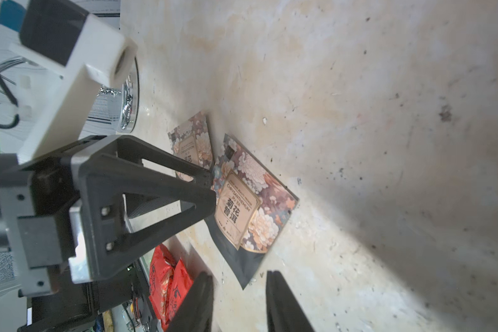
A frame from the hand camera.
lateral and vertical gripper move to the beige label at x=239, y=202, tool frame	2 millimetres to the left, 22 millimetres down
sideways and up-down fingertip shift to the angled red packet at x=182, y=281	62 millimetres to the left, 123 millimetres down
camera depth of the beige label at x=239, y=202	173 millimetres
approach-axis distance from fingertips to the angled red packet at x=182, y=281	82 millimetres
